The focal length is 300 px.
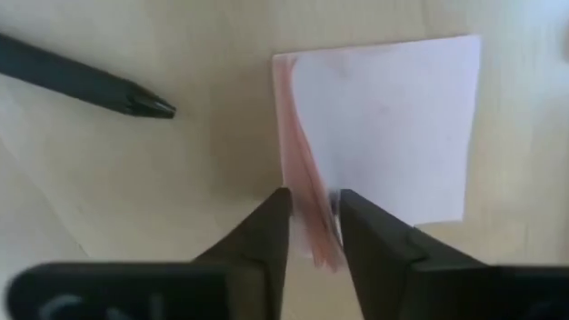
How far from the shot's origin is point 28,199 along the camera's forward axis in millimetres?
89

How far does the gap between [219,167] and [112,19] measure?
0.170 ft

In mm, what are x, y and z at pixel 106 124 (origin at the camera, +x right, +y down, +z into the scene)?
(-53, -11, 87)

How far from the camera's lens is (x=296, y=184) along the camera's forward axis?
0.104 m

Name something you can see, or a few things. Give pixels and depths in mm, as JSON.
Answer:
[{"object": "pink sticky-note block", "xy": [383, 124], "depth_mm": 103}]

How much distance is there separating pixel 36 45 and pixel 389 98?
103mm

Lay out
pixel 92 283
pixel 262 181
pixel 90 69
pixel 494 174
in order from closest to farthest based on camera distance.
pixel 92 283 → pixel 90 69 → pixel 262 181 → pixel 494 174

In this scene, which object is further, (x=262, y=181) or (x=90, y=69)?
(x=262, y=181)

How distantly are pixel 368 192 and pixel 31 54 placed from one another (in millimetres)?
110

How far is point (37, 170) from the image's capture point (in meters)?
0.087

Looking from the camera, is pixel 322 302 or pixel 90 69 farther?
pixel 322 302

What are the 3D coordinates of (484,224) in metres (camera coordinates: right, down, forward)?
(0.092, 0.030, 0.137)

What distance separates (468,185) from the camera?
12.6 centimetres

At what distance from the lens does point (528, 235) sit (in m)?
0.147

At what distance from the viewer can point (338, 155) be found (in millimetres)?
103

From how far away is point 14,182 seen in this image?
0.086m

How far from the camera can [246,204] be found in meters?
0.107

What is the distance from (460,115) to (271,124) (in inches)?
2.82
